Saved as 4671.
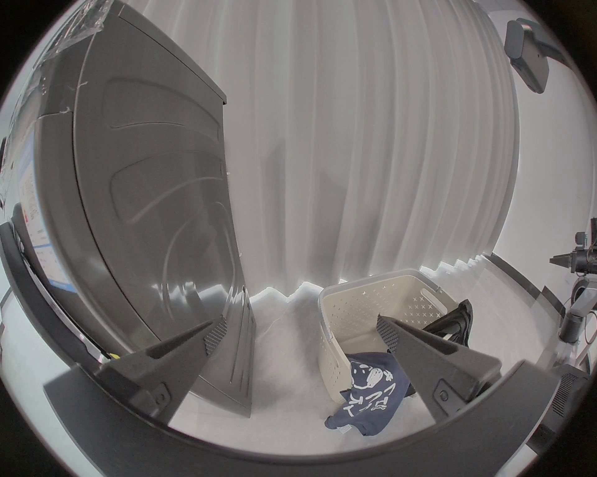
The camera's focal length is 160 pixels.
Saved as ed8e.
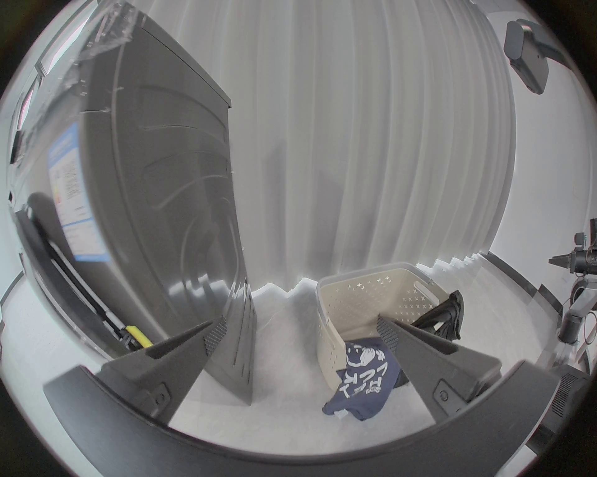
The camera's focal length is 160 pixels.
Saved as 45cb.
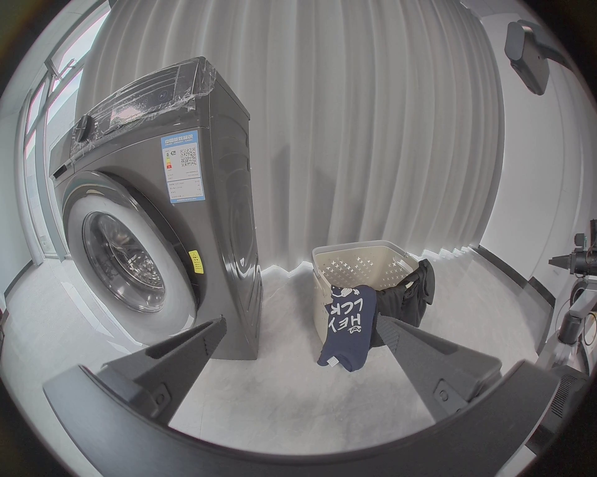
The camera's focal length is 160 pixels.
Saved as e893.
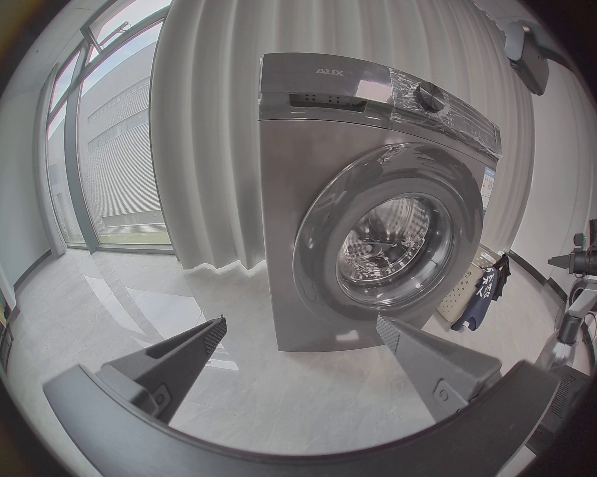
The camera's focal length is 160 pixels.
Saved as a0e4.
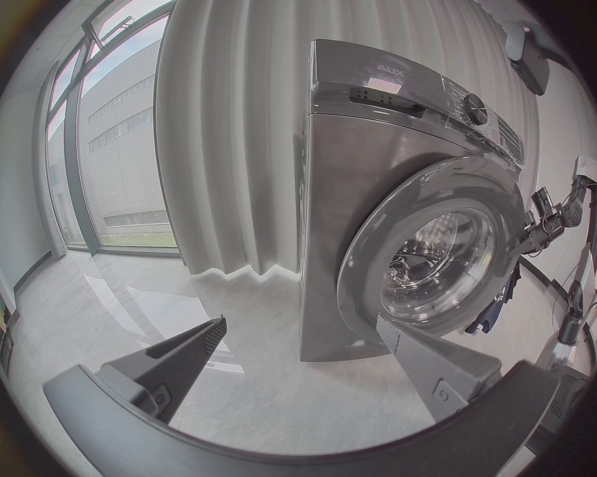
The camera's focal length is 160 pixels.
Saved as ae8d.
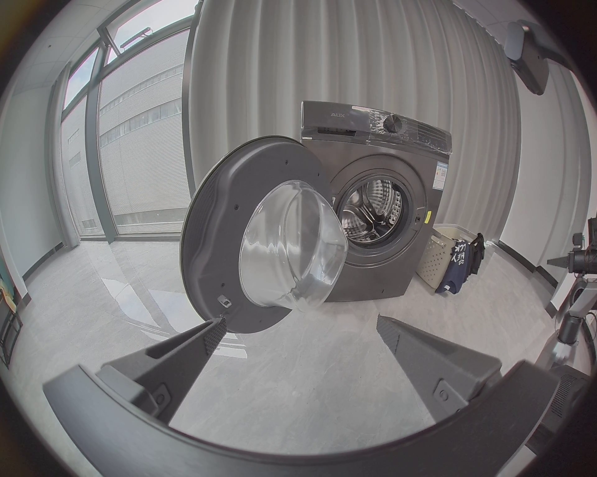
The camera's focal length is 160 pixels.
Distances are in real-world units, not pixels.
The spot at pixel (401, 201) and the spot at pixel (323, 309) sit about 24.1 inches from each other.
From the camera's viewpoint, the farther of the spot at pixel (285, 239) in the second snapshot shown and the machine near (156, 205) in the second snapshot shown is the spot at pixel (285, 239) in the second snapshot shown.
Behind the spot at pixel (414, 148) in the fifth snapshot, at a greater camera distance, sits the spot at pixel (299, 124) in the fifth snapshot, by 14.9 inches.
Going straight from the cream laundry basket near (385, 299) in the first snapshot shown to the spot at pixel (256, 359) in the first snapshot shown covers 21.2 inches.
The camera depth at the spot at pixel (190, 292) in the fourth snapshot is 31.6 inches.
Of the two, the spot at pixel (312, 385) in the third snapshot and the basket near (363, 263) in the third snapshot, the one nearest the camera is the spot at pixel (312, 385) in the third snapshot.
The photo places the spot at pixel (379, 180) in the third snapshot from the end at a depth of 9.4 inches.
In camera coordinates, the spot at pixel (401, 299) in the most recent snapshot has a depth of 31.2 inches.
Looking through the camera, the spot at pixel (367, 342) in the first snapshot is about 22.3 inches away.
